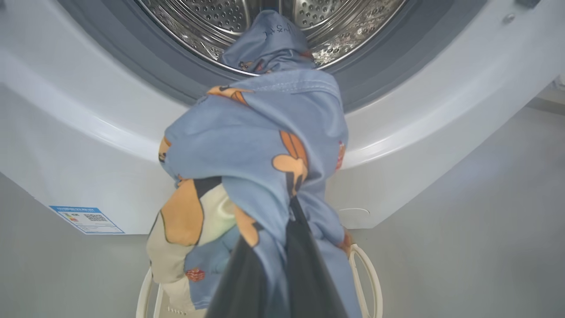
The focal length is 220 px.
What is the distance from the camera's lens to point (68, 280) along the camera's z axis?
339 millimetres

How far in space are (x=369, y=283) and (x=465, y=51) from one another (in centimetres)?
30.6

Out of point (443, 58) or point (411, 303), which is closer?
point (443, 58)

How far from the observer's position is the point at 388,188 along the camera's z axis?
35.5cm

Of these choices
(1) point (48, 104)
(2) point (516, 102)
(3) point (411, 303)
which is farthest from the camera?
(3) point (411, 303)

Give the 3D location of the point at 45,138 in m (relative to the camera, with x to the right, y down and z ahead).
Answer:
(-0.221, -0.015, 0.189)

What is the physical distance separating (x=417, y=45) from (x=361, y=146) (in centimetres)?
12.9

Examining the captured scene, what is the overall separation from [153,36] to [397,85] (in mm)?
234

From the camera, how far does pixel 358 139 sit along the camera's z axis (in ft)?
0.90

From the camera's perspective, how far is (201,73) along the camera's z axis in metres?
0.22

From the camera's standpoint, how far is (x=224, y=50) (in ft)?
0.93

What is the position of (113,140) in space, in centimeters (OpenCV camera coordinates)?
(-16.6, -1.4, 20.6)

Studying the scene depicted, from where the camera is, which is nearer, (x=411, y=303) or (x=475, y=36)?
(x=475, y=36)

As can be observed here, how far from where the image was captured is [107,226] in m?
0.35

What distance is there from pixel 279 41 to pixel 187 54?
0.12 m

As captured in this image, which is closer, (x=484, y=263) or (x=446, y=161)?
(x=446, y=161)

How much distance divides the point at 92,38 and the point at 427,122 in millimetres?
325

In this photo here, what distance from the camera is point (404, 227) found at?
0.52 metres

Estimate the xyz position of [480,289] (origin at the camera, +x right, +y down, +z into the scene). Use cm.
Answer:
(43.7, 30.0, 45.0)

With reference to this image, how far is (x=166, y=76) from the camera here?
0.18m

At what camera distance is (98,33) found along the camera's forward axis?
0.478 ft

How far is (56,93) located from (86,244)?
13.70 inches

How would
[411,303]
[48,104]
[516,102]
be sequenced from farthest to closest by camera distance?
1. [411,303]
2. [516,102]
3. [48,104]
